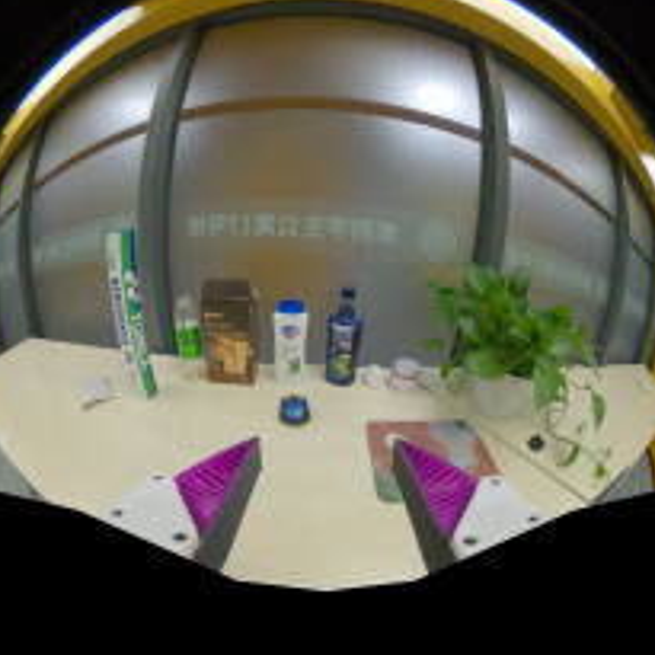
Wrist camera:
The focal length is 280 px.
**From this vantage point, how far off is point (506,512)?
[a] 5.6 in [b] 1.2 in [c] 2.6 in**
c

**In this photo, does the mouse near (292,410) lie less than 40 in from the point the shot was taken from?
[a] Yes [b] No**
a

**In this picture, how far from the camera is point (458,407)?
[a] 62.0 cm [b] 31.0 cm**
a

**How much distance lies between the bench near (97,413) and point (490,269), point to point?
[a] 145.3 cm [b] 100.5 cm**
b

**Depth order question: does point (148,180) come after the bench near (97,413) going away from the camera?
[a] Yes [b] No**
a

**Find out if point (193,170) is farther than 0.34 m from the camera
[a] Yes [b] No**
a

